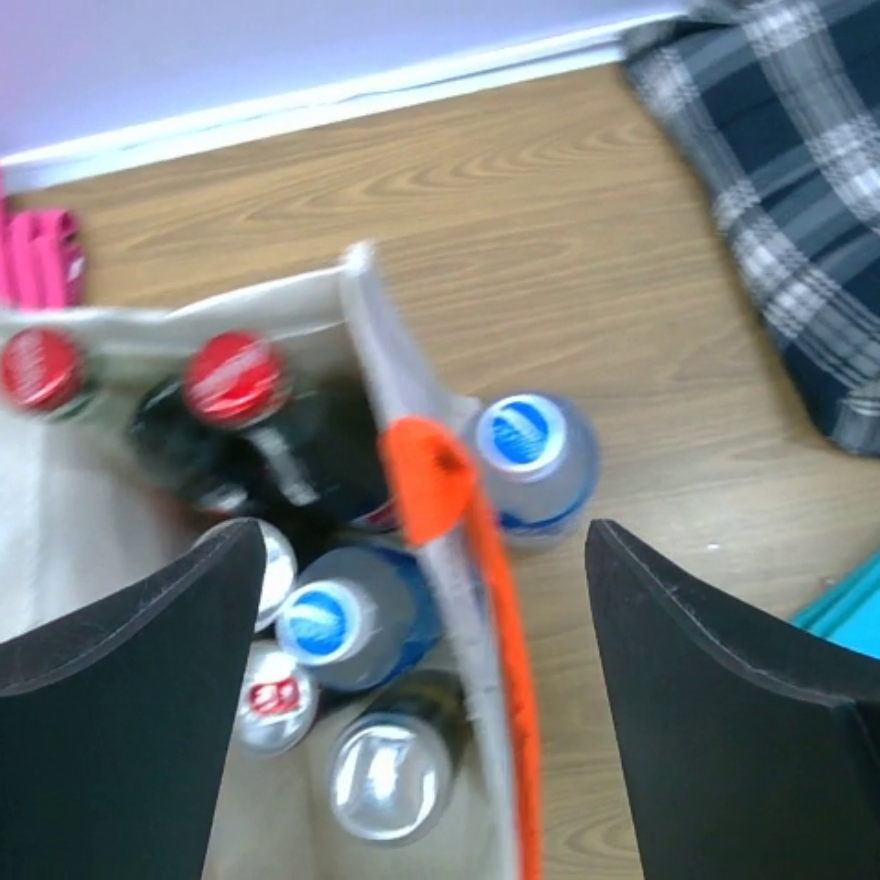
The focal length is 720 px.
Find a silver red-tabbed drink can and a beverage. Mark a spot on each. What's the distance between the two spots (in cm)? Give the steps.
Silver red-tabbed drink can: pixel (281, 695), depth ~ 33.6 cm
Beverage: pixel (358, 622), depth ~ 26.4 cm
Gap in the image plane ~ 6.9 cm
Depth gap = 33.6 - 26.4 = 7.2 cm
Distance = sqrt(gap in the image plane**2 + depth gap**2) = sqrt(6.9**2 + 7.2**2) = 10.0 cm
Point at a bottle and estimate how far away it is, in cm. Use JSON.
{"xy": [312, 431], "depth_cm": 24.9}
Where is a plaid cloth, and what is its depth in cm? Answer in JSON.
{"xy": [851, 129], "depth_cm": 44.6}
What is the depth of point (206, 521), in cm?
37.0
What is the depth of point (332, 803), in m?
0.311
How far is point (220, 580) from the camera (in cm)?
12.2
